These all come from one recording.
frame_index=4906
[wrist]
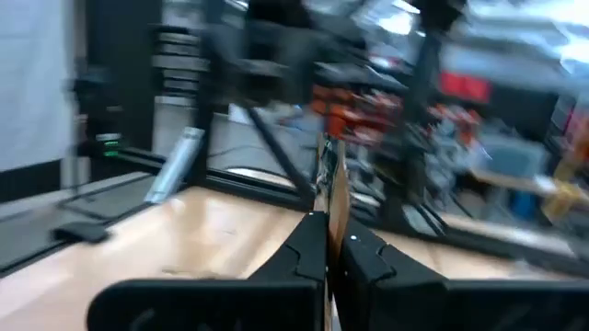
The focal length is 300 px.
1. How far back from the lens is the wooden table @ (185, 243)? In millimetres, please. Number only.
366
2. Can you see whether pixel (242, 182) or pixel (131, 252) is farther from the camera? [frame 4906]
pixel (242, 182)
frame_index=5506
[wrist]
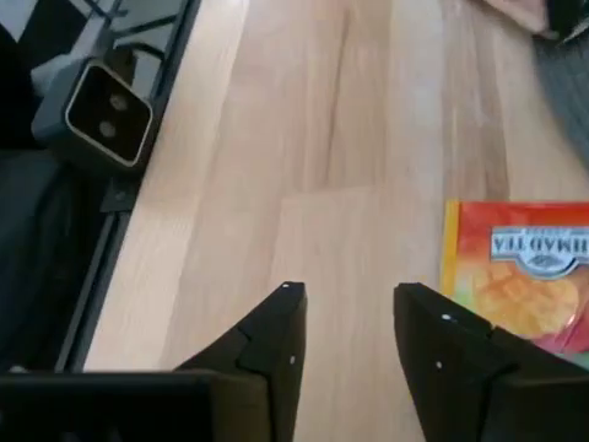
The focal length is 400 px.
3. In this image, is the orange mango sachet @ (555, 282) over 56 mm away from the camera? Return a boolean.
True
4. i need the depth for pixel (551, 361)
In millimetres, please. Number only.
60
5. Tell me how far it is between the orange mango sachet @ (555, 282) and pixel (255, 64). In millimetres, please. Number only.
190
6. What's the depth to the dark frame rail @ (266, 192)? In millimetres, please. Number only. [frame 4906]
539
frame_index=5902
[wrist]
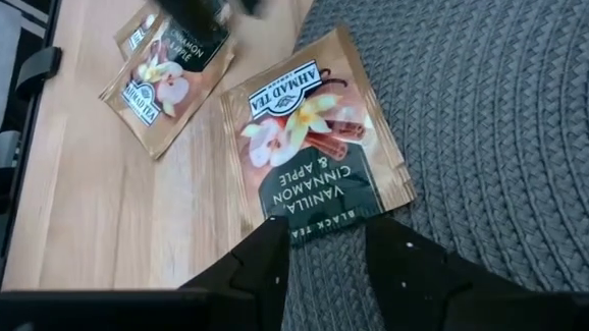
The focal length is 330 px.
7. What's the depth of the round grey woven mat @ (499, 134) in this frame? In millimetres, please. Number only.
100
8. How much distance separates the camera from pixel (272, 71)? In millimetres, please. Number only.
143
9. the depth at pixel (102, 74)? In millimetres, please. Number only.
228
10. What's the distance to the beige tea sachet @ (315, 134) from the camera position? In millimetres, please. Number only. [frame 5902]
126
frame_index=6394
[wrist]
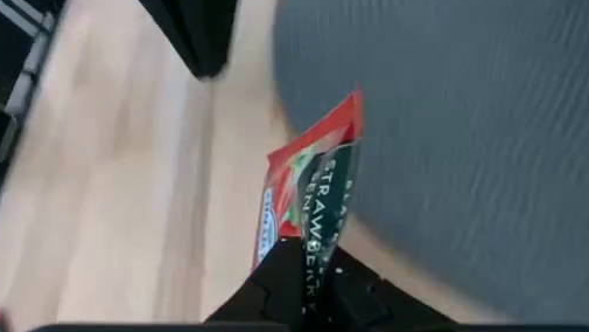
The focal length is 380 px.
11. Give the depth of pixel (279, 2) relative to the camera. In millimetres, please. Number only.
227
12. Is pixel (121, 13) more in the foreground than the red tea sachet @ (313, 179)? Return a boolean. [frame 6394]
False
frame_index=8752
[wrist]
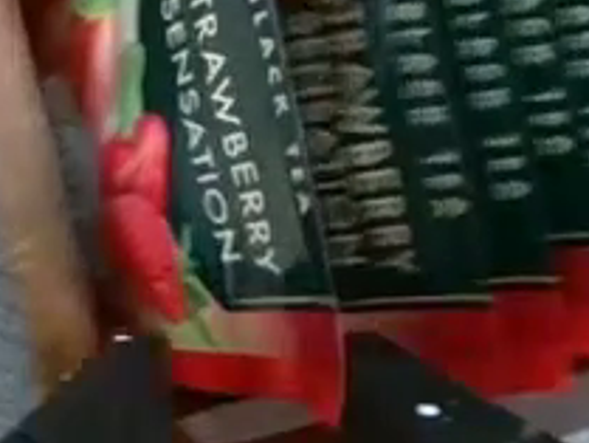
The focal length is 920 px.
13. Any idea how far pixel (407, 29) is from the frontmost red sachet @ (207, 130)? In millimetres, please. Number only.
22
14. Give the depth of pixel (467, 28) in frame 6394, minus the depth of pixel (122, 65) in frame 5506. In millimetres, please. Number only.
-79
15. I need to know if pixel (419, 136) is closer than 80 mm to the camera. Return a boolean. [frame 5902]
False
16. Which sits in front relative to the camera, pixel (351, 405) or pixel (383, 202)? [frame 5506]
pixel (351, 405)
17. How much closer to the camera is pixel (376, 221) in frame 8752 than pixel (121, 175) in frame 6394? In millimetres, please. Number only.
125
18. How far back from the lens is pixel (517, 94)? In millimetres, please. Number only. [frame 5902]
101
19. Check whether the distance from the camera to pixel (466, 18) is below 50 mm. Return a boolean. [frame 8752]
False
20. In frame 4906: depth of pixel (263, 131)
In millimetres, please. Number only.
504
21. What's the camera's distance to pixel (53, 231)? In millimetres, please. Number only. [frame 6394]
222
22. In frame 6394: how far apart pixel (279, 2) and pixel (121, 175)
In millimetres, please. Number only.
138
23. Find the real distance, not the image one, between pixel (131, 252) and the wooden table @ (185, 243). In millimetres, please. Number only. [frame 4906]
59
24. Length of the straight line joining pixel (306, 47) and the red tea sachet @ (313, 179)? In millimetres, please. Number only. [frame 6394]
112
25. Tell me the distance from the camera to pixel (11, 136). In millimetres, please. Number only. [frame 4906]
1768
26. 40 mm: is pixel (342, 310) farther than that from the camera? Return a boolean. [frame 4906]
True
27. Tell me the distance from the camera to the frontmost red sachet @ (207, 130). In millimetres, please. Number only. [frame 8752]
96
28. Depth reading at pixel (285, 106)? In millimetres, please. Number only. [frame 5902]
136
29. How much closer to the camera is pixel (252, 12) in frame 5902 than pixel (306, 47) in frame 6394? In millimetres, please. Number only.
76
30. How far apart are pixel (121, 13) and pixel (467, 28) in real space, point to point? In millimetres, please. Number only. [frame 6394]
267
